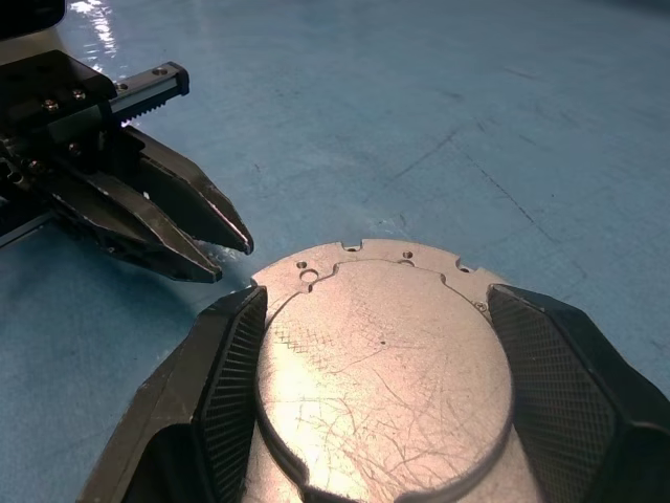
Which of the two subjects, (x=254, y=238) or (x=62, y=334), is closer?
(x=62, y=334)

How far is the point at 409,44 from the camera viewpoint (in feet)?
1.074

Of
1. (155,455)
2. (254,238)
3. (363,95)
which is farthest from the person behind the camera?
(363,95)

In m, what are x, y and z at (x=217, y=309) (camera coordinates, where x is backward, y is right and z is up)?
(-0.089, -0.024, -0.012)

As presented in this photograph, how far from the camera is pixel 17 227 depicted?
0.491 feet

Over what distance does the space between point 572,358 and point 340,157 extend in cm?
17.1

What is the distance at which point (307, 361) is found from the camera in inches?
3.60

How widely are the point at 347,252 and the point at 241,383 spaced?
5.4 centimetres

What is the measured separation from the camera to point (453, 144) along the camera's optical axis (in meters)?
0.229

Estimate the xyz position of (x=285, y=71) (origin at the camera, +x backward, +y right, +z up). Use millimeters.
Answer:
(-298, -31, 131)

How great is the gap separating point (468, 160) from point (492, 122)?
45 millimetres

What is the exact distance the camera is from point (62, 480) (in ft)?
0.380

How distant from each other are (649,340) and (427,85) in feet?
0.663

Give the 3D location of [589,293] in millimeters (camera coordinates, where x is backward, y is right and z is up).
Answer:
(-158, 100, -15)

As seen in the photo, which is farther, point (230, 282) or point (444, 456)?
point (230, 282)

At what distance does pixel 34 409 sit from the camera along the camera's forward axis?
129 millimetres

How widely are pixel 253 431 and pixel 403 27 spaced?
0.362 meters

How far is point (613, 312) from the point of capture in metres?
0.152

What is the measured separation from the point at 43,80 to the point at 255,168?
0.100 metres

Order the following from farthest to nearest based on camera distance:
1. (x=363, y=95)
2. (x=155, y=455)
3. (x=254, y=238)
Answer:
(x=363, y=95) > (x=254, y=238) > (x=155, y=455)

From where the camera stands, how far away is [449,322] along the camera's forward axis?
0.321 feet

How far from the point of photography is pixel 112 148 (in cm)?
15.7

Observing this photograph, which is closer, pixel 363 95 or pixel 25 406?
pixel 25 406
